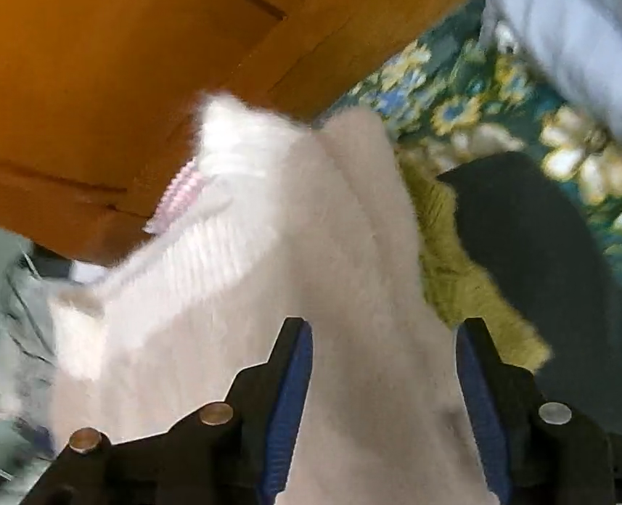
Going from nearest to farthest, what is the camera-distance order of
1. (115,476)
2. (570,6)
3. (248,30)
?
1. (115,476)
2. (570,6)
3. (248,30)

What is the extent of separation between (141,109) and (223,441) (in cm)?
36.9

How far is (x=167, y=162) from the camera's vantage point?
448mm

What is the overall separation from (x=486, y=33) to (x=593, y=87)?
117 mm

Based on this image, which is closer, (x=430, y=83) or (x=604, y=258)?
(x=604, y=258)

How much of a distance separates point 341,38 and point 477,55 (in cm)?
12.8

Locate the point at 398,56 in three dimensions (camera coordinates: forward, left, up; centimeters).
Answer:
(41.4, -8.5, 19.8)

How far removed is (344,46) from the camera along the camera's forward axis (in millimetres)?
386

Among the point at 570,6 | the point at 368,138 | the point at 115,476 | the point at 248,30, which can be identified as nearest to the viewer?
the point at 115,476

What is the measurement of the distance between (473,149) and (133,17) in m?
0.301

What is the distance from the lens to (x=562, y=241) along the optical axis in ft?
0.799

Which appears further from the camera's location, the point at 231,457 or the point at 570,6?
the point at 570,6

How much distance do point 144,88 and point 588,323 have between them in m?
0.382

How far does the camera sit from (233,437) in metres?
0.075

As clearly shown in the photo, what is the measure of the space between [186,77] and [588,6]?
0.334 m

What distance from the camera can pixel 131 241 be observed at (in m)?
0.534

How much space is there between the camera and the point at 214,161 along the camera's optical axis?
7.73 inches

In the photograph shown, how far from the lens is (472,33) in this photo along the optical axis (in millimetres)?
363

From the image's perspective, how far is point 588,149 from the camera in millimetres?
295

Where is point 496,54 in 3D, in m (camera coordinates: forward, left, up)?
(0.347, -0.163, 0.178)

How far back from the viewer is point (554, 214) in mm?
252

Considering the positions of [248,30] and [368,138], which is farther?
[248,30]

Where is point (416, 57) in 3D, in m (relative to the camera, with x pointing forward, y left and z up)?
(0.400, -0.101, 0.192)
